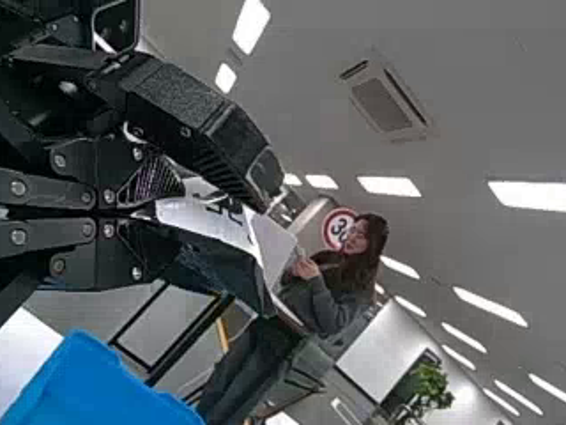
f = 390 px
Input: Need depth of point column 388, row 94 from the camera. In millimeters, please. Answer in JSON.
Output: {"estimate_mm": 3114}
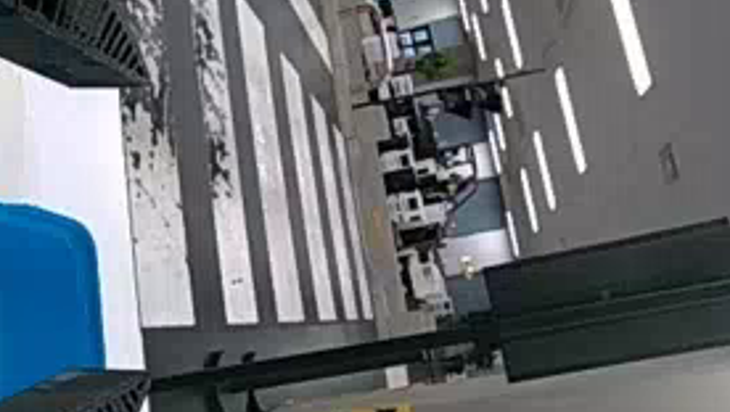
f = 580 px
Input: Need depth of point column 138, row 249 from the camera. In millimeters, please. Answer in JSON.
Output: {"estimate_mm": 2029}
